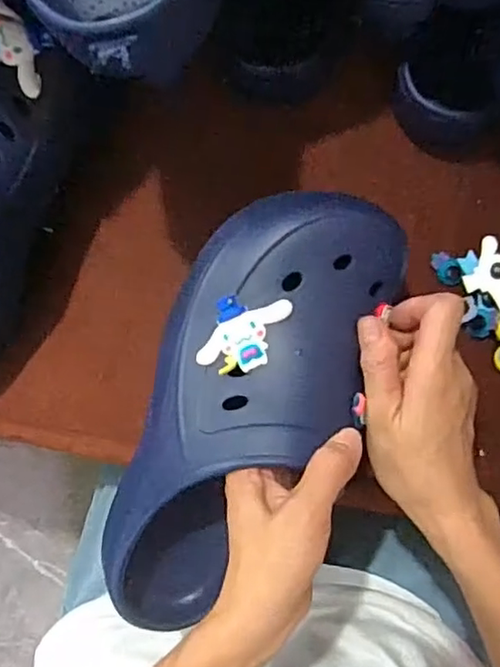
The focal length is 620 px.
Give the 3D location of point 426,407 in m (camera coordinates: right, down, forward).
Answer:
(0.096, 0.042, 0.330)

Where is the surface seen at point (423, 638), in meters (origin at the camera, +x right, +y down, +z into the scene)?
(0.132, 0.233, 0.452)

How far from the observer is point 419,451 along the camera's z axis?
13.02 inches

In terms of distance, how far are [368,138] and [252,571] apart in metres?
0.31

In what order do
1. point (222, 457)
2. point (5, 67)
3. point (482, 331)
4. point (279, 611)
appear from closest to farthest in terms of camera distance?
point (279, 611), point (222, 457), point (5, 67), point (482, 331)

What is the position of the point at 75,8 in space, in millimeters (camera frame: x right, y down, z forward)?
(-78, -144, 289)

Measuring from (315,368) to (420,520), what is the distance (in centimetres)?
10.2

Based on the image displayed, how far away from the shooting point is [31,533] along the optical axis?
1.07m

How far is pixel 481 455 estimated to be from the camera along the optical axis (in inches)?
16.77

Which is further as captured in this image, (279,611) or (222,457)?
(222,457)

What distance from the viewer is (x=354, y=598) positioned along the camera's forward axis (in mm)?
477

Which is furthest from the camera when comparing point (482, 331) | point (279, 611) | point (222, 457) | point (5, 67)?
point (482, 331)

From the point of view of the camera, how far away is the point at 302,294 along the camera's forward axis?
34.7 cm

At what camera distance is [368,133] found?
17.96 inches

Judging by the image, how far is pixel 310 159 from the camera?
45.1 centimetres

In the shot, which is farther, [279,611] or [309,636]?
[309,636]

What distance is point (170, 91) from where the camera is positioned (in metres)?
0.45

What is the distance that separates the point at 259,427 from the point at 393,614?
0.24m

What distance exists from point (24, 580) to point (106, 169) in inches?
33.43

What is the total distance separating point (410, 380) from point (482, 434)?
0.13 metres

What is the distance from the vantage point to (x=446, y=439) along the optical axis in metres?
0.33

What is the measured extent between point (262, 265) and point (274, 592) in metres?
0.17

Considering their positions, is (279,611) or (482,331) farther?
(482,331)
